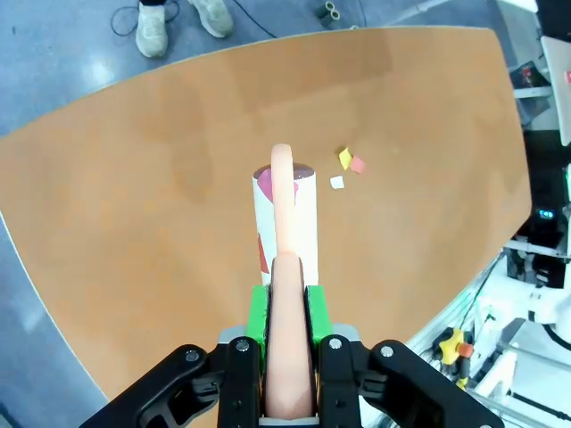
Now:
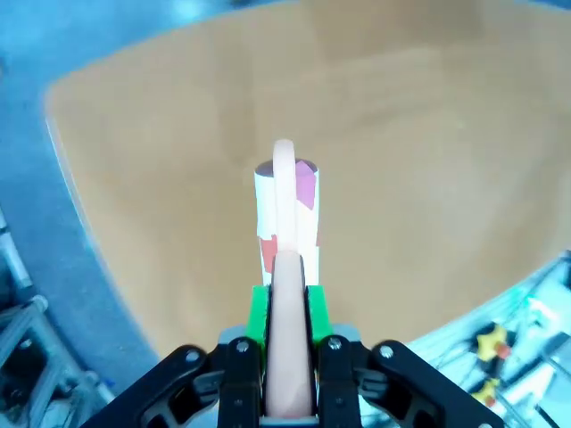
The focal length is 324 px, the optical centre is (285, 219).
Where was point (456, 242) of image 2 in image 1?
[404, 260]
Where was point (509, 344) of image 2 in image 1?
[470, 343]
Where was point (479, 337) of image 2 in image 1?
[440, 343]
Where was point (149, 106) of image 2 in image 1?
[92, 166]
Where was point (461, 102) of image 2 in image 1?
[389, 129]
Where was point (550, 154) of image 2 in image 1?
[474, 161]
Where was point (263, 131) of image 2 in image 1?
[211, 182]
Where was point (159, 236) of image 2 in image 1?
[117, 305]
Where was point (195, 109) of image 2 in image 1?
[141, 166]
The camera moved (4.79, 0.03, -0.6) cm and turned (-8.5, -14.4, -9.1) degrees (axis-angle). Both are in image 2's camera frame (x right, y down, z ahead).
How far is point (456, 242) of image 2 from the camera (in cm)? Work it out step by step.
Match in image 1: (404, 260)
Lens distortion: too large to triangulate
Estimated depth ≈ 51.3 cm
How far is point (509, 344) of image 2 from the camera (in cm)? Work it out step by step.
Match in image 1: (470, 343)
Lens distortion: too large to triangulate
Estimated depth ≈ 77.9 cm
